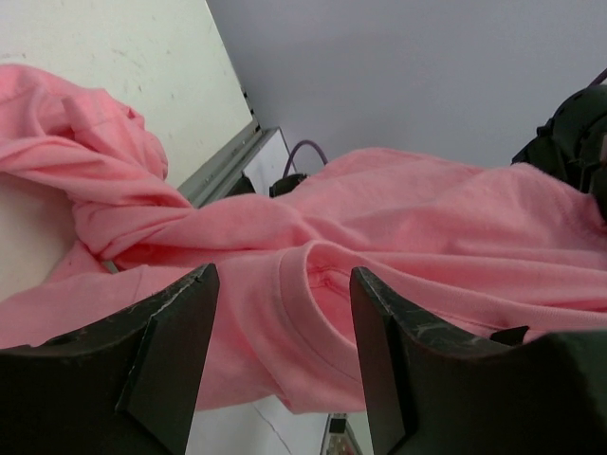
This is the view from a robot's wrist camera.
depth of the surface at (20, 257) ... 9.7 inches
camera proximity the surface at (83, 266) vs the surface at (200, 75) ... the surface at (83, 266)
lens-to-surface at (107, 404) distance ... 2.6 inches
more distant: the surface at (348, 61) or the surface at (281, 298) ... the surface at (348, 61)
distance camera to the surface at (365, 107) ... 25.4 inches
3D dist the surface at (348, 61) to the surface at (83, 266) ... 20.4 inches
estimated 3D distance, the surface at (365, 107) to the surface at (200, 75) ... 11.5 inches
